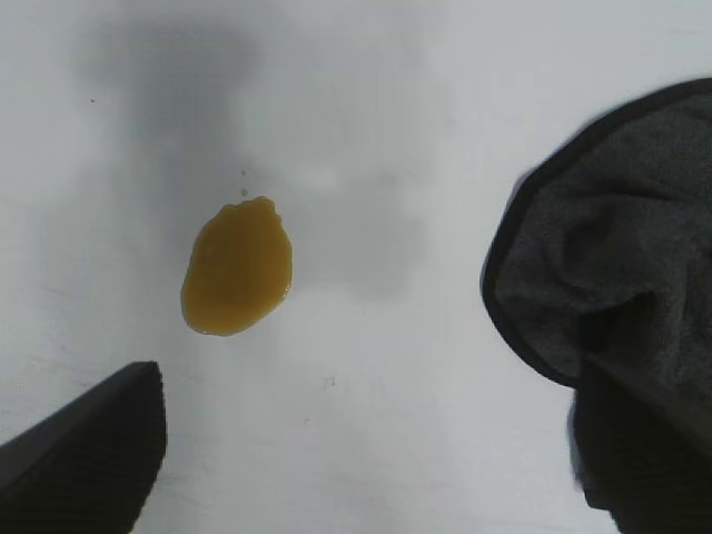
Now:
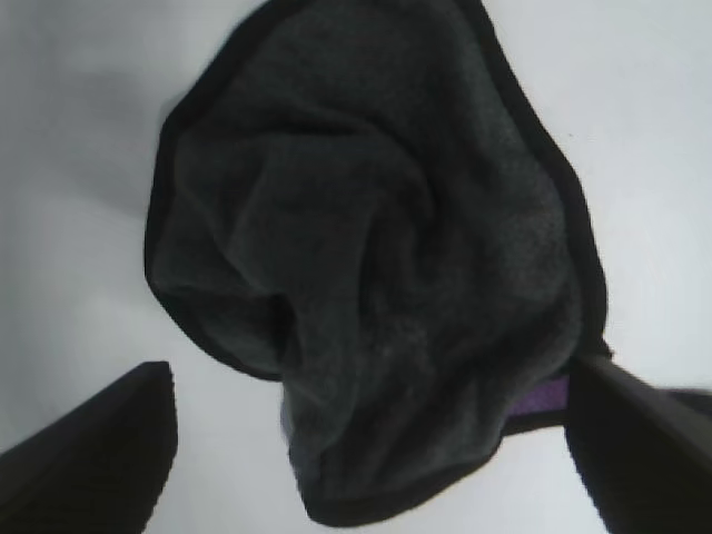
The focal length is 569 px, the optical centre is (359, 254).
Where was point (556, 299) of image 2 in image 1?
out of view
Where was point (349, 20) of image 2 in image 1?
[677, 126]
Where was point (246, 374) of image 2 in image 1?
[548, 379]
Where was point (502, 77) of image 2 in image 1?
out of view
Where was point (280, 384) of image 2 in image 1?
[574, 390]
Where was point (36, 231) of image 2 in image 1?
[404, 249]
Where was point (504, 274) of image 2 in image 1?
out of view
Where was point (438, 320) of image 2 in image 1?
out of view
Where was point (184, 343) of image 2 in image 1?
[498, 347]
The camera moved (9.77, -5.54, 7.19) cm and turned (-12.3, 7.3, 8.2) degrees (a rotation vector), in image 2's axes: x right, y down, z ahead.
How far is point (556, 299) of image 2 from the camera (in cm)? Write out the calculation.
Same point in image 1: out of view, so can't triangulate
Estimated depth: about 19.7 cm
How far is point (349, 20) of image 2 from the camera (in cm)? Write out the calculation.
Same point in image 1: (677, 126)
Lens distortion: small
Corrected for the turn = (677, 126) rotated by (12.3, -7.3, -8.2) degrees = (579, -40)
Shift in x = 579 - 349 = 230 px
Pixels from centre = 579 - 359 = 220 px
Depth = (focal length * move right - pixels from centre * move ahead) / shift = (569 * 9.77 - 220 * 7.19) / 230 = (5559.13 - 1581.8) / 230 = 3977.33 / 230 = 17.3 cm
